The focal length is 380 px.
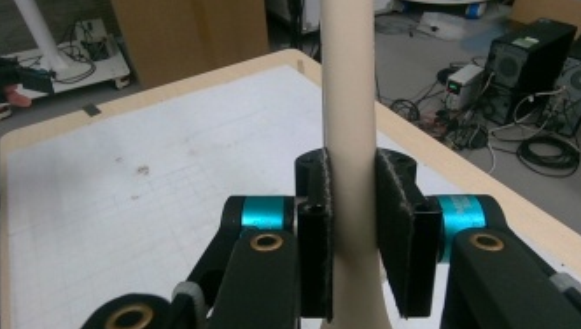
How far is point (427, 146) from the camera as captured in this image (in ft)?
1.880

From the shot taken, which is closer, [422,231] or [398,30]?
[422,231]

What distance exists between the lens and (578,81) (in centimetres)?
139.8

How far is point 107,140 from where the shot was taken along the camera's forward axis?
2.038 feet

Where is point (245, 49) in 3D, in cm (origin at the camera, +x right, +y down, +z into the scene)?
(-24.8, -64.8, 217.5)

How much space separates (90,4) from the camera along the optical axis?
2.372 metres

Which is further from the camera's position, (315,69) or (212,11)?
(212,11)

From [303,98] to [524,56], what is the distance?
119.1 cm

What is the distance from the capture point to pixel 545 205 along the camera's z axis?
4.241 ft

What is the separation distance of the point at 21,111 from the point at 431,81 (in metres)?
2.108

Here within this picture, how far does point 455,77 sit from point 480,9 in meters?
1.257

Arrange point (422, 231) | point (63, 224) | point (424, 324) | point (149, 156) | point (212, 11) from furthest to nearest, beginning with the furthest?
point (212, 11)
point (149, 156)
point (63, 224)
point (424, 324)
point (422, 231)

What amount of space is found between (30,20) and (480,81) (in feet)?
7.345

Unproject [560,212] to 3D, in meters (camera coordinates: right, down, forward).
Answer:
(0.942, 0.167, 1.261)

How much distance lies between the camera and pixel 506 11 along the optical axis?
268.8cm

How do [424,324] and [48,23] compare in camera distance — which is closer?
[424,324]

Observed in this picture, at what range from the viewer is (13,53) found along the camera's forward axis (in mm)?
2400

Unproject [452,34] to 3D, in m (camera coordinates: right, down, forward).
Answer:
(1.037, -0.834, 2.372)

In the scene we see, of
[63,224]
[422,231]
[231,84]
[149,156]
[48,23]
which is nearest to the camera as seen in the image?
[422,231]

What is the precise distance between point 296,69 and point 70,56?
1.965 metres

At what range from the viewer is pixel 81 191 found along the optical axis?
20.88 inches

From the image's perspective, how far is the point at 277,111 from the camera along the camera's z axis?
0.654 m

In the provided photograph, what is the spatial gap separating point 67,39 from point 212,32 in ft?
3.321
